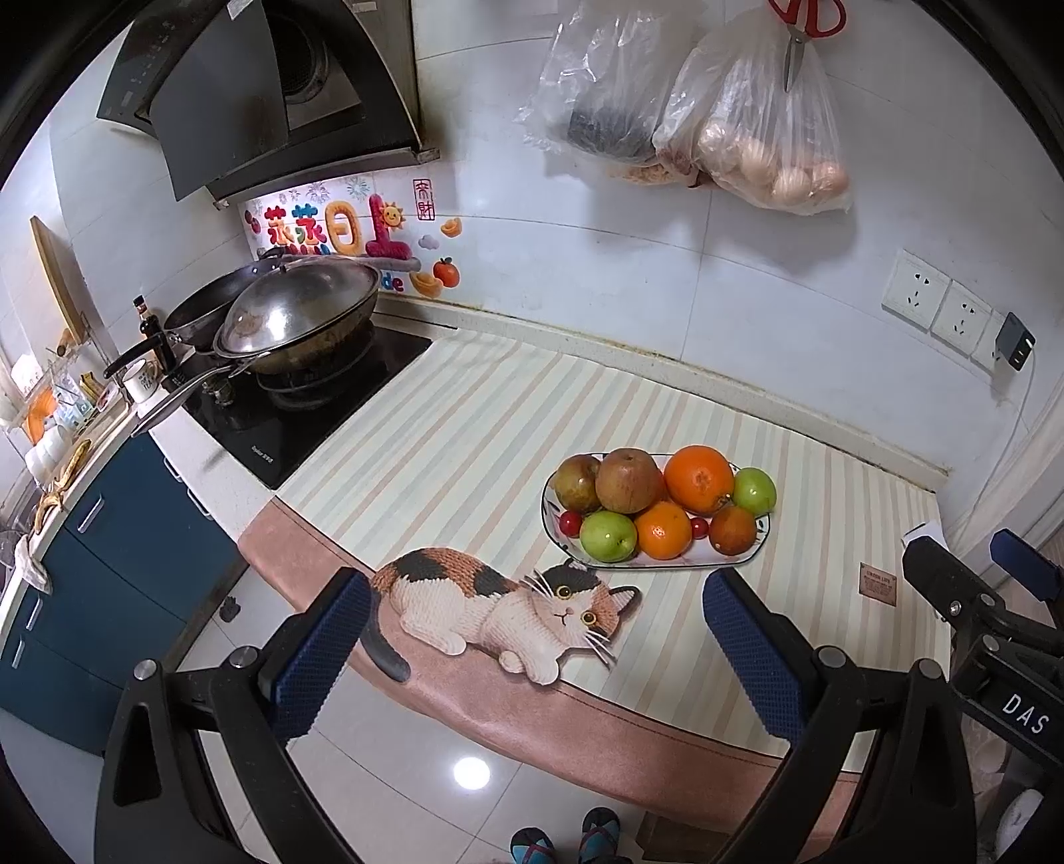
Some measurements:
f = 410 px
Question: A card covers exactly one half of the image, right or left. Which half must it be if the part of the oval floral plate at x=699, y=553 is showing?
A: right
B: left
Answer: B

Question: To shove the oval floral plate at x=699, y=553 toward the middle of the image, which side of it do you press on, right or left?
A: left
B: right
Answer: B

